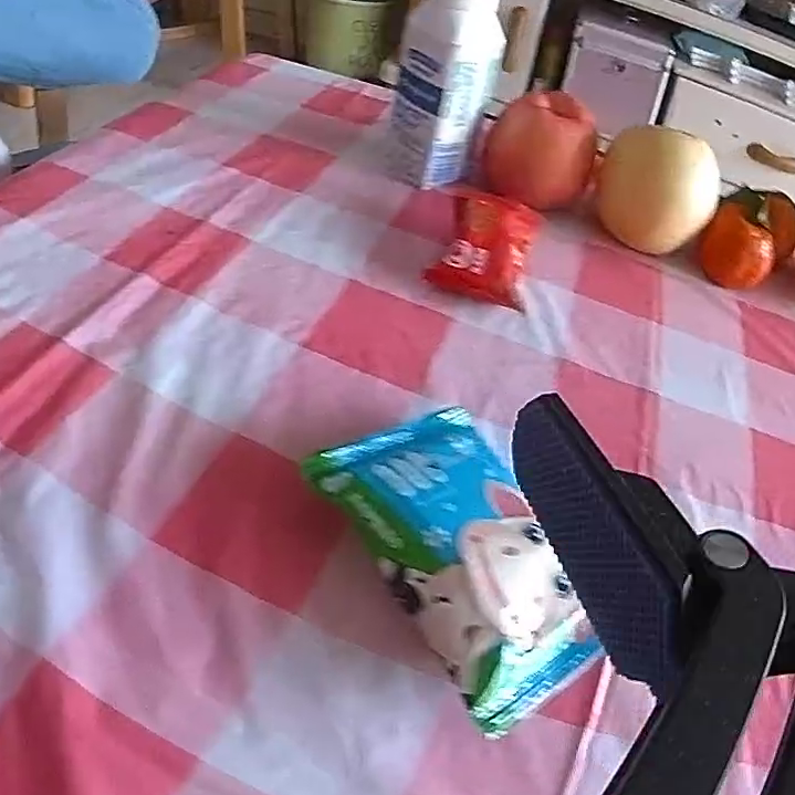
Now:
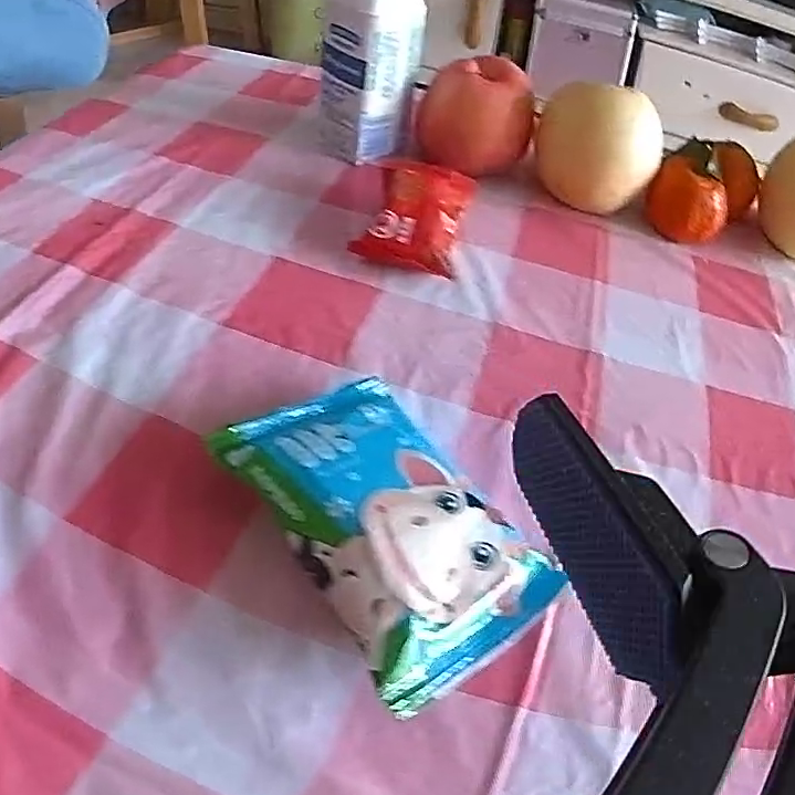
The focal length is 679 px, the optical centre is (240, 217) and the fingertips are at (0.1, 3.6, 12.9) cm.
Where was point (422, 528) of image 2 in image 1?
[512, 558]
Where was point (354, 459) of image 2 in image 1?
[448, 489]
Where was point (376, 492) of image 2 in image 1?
[470, 522]
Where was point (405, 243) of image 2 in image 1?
[478, 274]
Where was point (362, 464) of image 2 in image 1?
[456, 495]
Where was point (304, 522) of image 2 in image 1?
[402, 550]
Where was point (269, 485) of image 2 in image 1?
[368, 513]
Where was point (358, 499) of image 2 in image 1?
[455, 529]
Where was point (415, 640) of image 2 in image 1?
[504, 665]
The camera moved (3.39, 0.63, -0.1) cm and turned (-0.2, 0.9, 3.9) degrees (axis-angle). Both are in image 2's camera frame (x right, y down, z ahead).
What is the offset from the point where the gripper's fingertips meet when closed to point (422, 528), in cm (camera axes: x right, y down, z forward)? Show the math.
In image 1: (512, 558)
Lens distortion: too large to triangulate
Estimated depth ≈ 17.8 cm
Right of the camera ≈ 5.3 cm
Down from the camera ≈ 9.1 cm
From the fingertips = (right, down, depth) − fingertips = (5.3, 9.1, 17.8) − (0.1, 3.6, 12.9) = (5.2, 5.5, 4.9) cm
Between the fingers? no
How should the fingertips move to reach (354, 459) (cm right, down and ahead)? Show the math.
In image 1: (448, 489)
Lens distortion: too large to triangulate
Estimated depth ≈ 20.3 cm
Right of the camera ≈ 3.6 cm
Down from the camera ≈ 7.6 cm
From the fingertips = (right, down, depth) − fingertips = (3.6, 7.6, 20.3) − (0.1, 3.6, 12.9) = (3.5, 4.0, 7.4) cm
Between the fingers? no
